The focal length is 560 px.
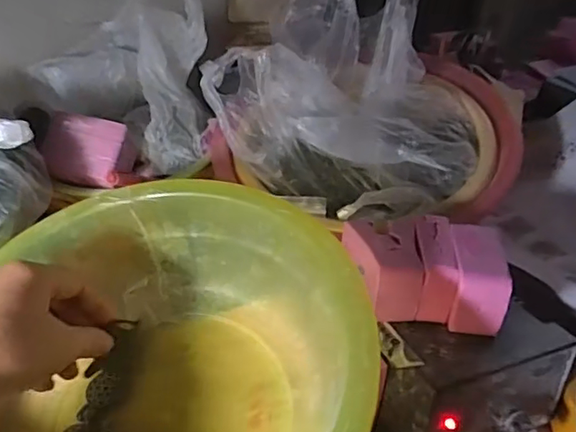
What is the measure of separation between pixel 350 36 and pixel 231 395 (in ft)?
1.11

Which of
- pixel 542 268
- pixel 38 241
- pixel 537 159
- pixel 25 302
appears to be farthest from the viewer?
pixel 537 159

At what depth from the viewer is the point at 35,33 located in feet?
3.36

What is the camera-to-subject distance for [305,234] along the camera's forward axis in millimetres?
334

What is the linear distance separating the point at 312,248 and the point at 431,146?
0.652 ft

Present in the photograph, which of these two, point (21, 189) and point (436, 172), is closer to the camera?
point (21, 189)

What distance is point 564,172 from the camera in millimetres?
558

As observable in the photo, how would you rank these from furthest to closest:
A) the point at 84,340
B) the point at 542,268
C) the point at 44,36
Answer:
the point at 44,36 > the point at 542,268 > the point at 84,340

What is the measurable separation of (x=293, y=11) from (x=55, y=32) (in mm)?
696

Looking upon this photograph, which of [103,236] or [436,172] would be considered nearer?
[103,236]

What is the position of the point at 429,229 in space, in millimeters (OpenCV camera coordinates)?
(97, 10, 396)

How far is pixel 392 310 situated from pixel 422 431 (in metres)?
0.08

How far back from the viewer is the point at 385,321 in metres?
0.37

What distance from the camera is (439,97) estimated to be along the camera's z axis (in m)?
0.54

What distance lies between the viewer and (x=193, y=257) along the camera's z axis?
0.41 m

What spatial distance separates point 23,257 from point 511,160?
39.1cm

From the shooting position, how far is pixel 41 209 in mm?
407

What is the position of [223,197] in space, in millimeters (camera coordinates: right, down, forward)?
(-44, -12, 374)

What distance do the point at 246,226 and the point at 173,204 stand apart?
0.181 feet

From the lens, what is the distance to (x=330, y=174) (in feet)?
1.67

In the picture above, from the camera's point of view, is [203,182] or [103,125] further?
[103,125]

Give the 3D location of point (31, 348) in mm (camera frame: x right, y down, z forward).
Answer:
(-132, 68, 276)

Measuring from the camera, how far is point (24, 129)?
36.8 cm
